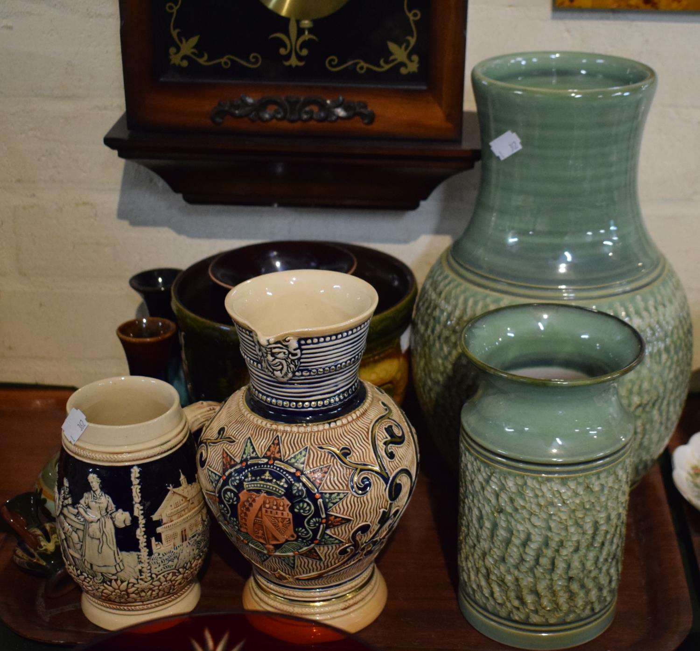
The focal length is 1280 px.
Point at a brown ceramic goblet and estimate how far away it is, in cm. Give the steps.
Position in the image: (148, 345)
Endpoints: (143, 317), (152, 376)
Apparent size = √((152 - 143)² + (376 - 317)²) = 60 px
Real size ≈ 4.0 cm
Depth = focal length × real size / apparent size = 1280 × 4.0 / 60 = 85.3 cm
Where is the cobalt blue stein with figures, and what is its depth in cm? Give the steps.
Position in the image: (131, 500)
Endpoints: (127, 378), (137, 621)
Apparent size = √((137 - 127)² + (621 - 378)²) = 243 px
Real size ≈ 14.3 cm
Depth = focal length × real size / apparent size = 1280 × 14.3 / 243 = 75.3 cm
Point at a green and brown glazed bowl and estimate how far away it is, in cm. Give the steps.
Position in the image: (222, 343)
Endpoints: (180, 337), (409, 318)
Apparent size = √((409 - 180)² + (337 - 318)²) = 230 px
Real size ≈ 15.3 cm
Depth = focal length × real size / apparent size = 1280 × 15.3 / 230 = 85.1 cm
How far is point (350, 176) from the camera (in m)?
0.913
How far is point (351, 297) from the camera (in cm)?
75.8
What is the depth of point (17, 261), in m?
1.005
